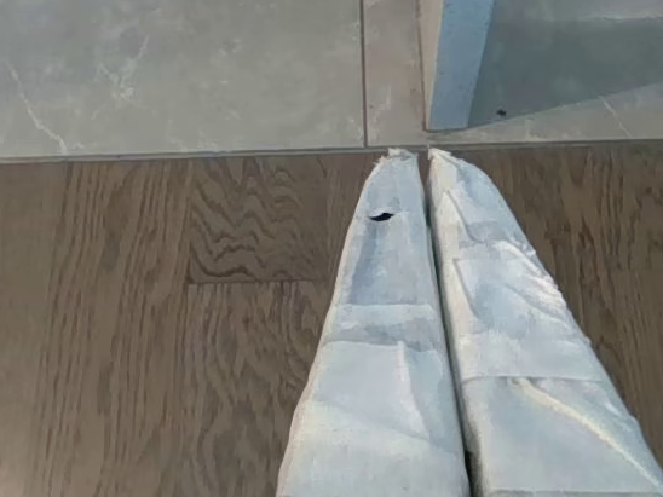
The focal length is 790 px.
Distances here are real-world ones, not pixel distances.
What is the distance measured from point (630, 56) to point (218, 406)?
1.768ft

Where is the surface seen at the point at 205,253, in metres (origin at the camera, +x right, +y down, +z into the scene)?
(-0.119, 0.005, 0.744)

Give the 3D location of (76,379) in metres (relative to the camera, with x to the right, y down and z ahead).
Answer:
(-0.226, 0.116, 0.708)

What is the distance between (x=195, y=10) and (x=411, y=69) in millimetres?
244

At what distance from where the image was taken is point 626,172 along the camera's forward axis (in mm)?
754

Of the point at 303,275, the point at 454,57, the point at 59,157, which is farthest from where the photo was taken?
the point at 59,157

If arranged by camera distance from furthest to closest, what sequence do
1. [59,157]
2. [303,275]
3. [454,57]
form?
[59,157], [303,275], [454,57]

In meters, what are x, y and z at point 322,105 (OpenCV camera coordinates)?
(-0.010, -0.144, 0.795)

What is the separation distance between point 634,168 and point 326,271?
316mm

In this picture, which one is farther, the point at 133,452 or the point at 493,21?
the point at 493,21

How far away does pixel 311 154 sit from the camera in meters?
0.775

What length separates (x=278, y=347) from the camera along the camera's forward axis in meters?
0.710

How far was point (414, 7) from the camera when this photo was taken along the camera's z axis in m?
0.831

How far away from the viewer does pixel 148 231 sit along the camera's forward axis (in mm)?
754

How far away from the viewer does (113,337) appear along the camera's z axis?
2.361 feet

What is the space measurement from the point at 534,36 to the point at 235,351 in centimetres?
44.4

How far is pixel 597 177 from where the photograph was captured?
0.753m

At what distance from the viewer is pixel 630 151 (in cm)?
76.2

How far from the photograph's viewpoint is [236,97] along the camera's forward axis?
80.2cm

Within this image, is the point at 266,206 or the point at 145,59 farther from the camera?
the point at 145,59

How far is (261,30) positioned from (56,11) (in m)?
0.227

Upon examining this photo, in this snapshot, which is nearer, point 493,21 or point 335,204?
point 335,204

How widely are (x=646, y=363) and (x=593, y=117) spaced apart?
0.248 meters
